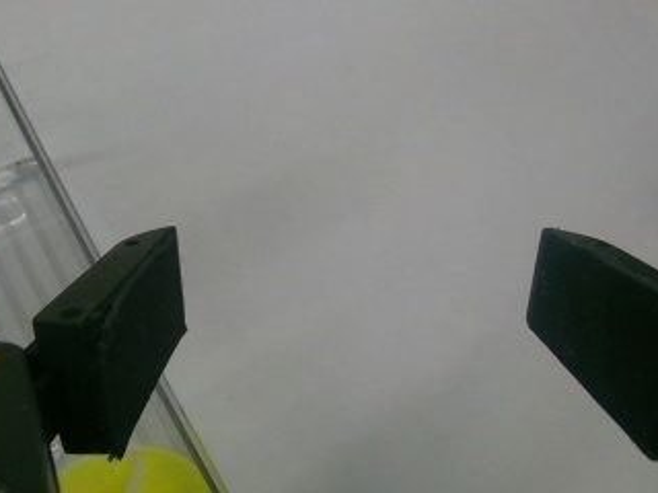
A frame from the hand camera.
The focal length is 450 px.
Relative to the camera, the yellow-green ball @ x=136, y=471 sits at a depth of 17 centimetres.
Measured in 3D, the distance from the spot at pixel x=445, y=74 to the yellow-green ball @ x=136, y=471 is 27 centimetres.
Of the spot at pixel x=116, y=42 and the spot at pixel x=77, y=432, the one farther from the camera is the spot at pixel x=116, y=42.
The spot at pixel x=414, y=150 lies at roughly 26 centimetres from the camera.
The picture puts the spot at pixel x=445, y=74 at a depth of 29 centimetres.
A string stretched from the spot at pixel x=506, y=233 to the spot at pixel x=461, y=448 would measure 12 centimetres.
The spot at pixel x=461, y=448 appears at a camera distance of 21 centimetres.
